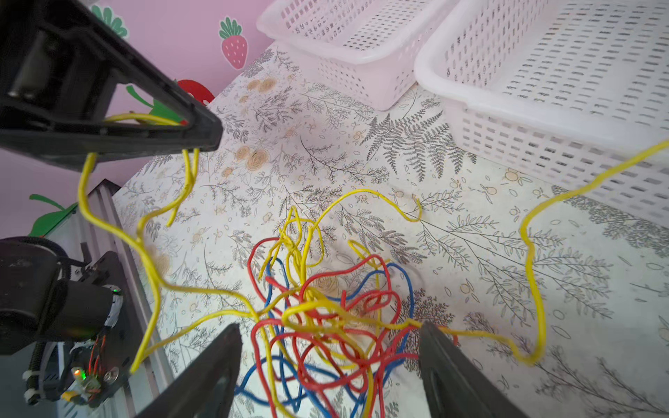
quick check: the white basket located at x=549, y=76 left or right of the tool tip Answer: right
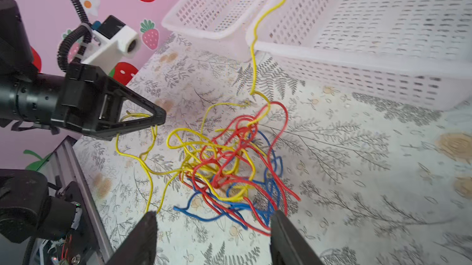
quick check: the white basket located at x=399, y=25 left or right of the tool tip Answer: right
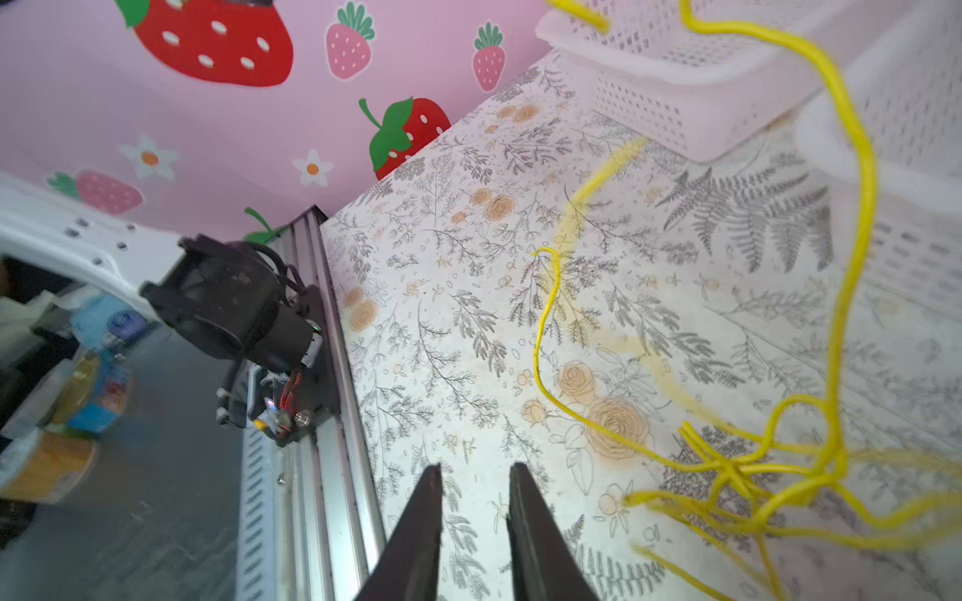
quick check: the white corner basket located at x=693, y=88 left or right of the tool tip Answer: right
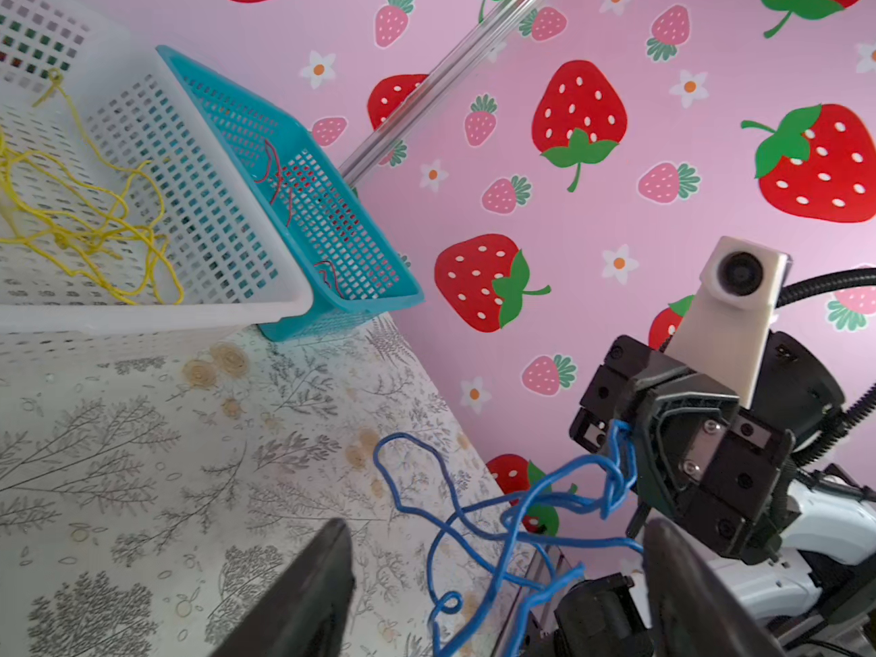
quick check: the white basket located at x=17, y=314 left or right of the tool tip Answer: left
